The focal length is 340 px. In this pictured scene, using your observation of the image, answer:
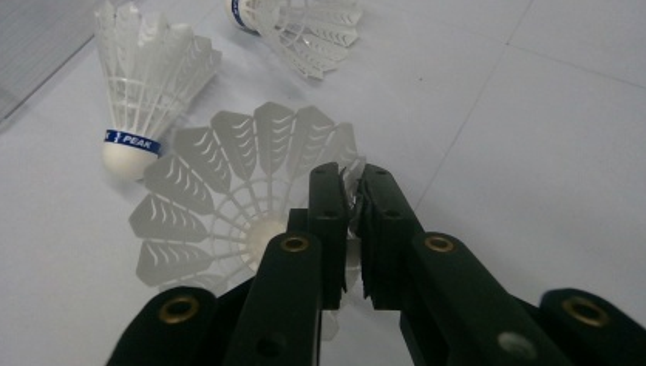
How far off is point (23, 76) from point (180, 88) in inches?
5.39

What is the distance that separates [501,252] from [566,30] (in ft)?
0.447

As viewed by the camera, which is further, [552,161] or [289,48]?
[289,48]

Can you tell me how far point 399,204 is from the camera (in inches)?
3.42

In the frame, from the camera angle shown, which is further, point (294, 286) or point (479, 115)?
point (479, 115)

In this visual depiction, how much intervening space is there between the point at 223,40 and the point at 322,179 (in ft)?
0.515

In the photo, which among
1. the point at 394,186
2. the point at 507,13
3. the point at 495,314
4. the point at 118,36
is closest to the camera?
the point at 495,314

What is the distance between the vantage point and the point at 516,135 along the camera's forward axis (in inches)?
6.50

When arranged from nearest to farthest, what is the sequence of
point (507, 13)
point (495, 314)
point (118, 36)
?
1. point (495, 314)
2. point (118, 36)
3. point (507, 13)

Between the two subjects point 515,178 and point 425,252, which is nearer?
point 425,252

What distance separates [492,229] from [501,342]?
0.112 metres

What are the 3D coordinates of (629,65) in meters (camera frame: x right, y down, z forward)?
(0.158, -0.061, 0.174)

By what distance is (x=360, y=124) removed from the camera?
6.97 inches

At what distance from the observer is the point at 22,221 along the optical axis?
0.178m

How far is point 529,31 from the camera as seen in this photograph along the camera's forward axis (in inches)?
7.45

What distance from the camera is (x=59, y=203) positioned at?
180mm

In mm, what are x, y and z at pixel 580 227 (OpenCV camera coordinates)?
(111, 19, 145)

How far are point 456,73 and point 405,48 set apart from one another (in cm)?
3.3

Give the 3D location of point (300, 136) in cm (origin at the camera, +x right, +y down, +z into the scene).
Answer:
(-1.0, -2.0, 14.3)

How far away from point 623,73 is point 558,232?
0.319 feet

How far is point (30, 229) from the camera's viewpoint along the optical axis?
175 millimetres

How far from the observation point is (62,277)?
0.163 m

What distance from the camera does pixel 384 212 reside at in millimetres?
82
